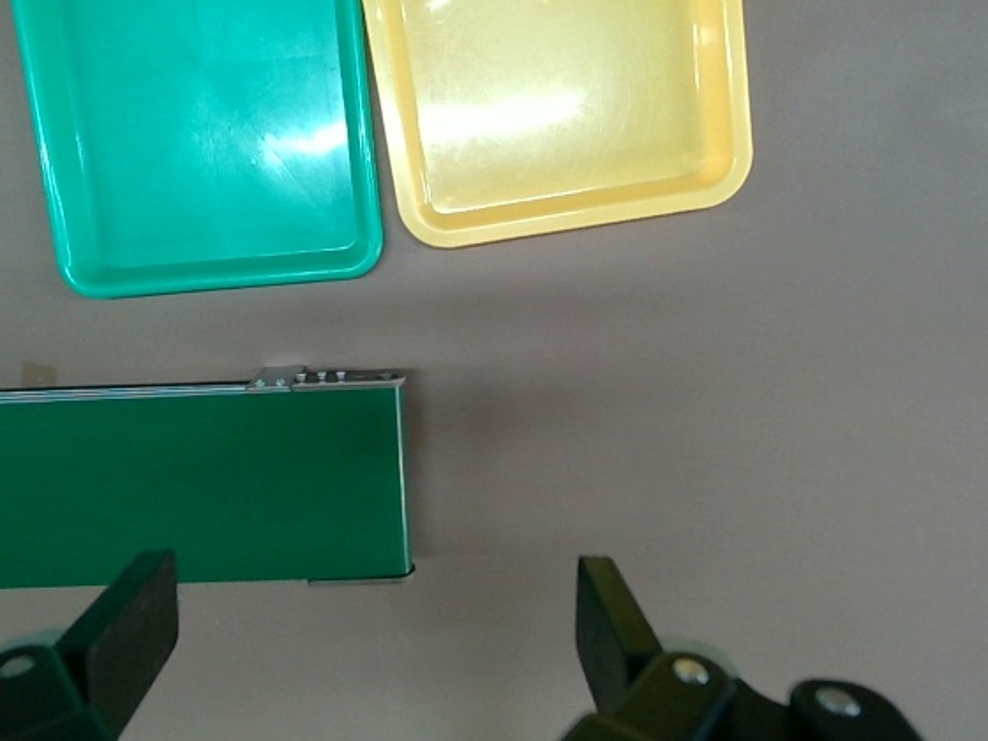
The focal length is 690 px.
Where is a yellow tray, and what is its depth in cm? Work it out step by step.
Pixel: (558, 39)
Edges: (376, 74), (744, 48)
Size in pixels = sqrt((744 - 376)^2 + (74 - 48)^2) = 369 px
Real size ≈ 26.5 cm
Depth = focal length * real size / size in pixels = 690 * 26.5 / 369 = 49.6 cm
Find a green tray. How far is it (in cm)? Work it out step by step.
Pixel: (189, 29)
Edges: (31, 100), (365, 69)
Size in pixels = sqrt((365 - 31)^2 + (100 - 69)^2) = 335 px
Real size ≈ 25.1 cm
Depth = focal length * real size / size in pixels = 690 * 25.1 / 335 = 51.7 cm
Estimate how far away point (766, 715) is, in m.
0.10
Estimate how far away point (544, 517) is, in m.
0.58
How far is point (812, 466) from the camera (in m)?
0.57
